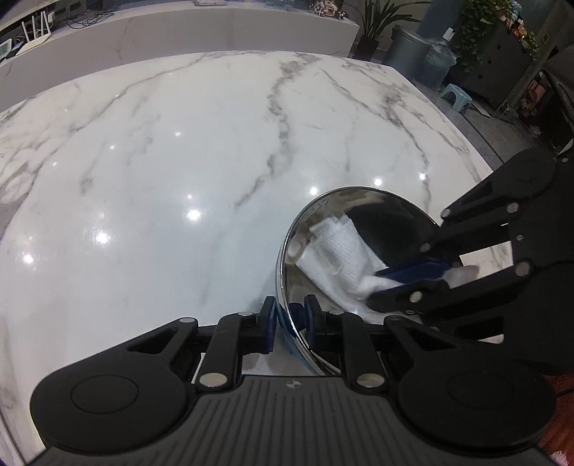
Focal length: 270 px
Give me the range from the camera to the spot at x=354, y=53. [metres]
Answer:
Approx. 1.406 metres.
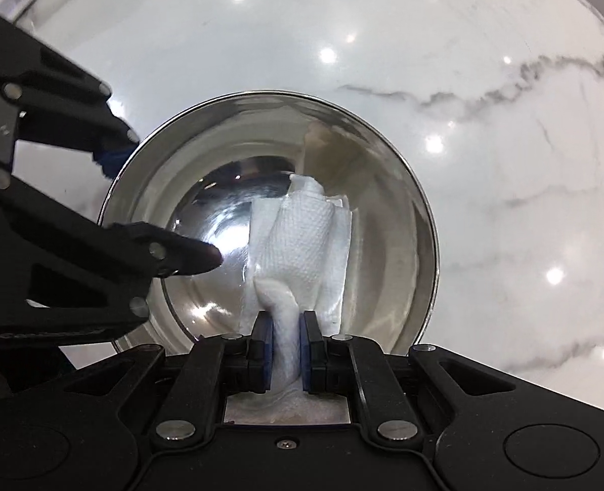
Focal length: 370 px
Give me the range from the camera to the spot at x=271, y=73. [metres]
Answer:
Approx. 0.274 metres.
